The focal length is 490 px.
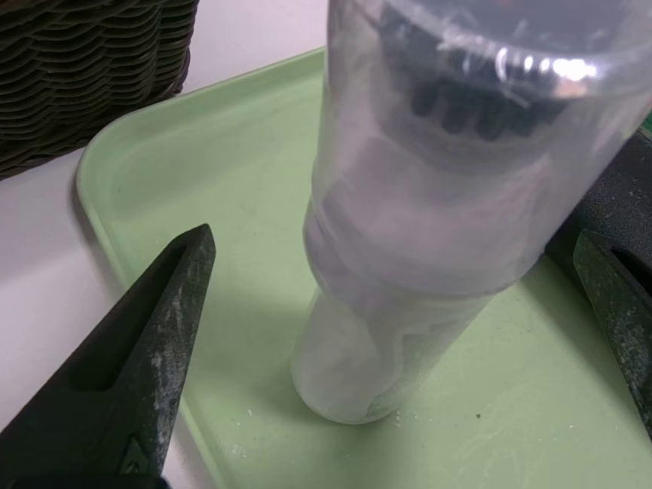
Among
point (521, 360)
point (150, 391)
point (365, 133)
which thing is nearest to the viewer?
point (365, 133)

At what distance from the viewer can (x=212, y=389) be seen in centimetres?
17.3

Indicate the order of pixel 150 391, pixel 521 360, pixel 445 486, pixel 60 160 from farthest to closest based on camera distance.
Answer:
pixel 60 160
pixel 521 360
pixel 445 486
pixel 150 391

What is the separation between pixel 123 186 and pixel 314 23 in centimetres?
14.5

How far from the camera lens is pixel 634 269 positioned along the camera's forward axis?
0.100m

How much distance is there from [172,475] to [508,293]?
14.3 centimetres

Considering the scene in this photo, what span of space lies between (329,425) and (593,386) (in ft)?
0.339

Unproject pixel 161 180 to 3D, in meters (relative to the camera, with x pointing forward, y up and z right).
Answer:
(0.215, 0.028, -0.071)

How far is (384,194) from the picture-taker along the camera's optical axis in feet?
0.215

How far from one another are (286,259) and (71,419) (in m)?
0.134

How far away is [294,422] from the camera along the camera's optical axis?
0.169 metres

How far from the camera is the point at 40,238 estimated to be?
0.201 metres

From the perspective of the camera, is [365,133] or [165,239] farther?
[165,239]

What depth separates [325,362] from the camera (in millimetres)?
129

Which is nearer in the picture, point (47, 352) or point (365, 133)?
point (365, 133)

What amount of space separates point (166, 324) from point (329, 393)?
0.067 m

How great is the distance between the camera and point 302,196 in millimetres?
216

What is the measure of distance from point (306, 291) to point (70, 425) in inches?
5.08

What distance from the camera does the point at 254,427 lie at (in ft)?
0.548

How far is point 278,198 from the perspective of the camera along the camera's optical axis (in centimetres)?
21.5

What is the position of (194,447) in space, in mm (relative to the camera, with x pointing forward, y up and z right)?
(164, -69, -44)

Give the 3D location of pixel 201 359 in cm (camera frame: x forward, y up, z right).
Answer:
(17.8, -4.2, -4.5)

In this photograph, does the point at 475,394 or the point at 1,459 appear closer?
the point at 1,459
